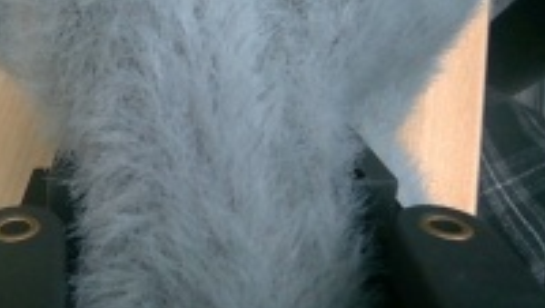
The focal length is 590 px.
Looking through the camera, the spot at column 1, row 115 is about 14 cm away.
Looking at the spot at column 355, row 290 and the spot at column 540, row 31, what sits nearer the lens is the spot at column 355, row 290.
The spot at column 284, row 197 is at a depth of 8 cm.
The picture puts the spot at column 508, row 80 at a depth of 47 cm.
